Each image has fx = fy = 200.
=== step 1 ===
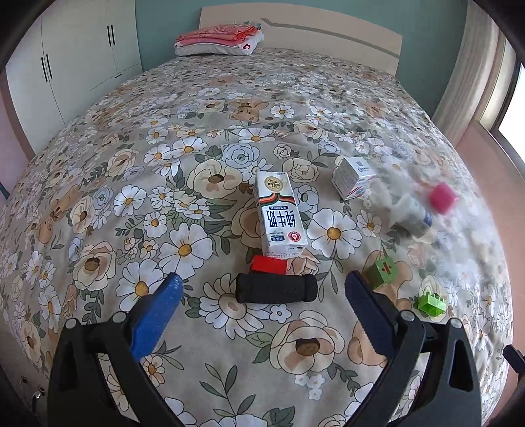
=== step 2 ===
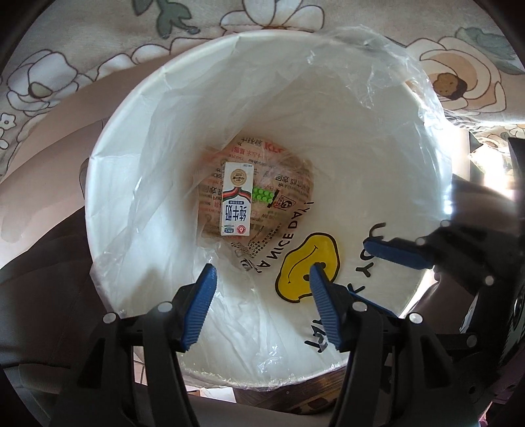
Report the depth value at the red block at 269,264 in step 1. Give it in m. 0.224 meters
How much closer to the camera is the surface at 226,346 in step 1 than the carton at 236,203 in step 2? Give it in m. 0.140 meters
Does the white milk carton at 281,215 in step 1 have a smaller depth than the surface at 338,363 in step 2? no
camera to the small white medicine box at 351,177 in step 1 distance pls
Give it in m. 0.274 meters
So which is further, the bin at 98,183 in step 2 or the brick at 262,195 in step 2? the brick
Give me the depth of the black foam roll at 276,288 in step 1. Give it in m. 0.199 meters
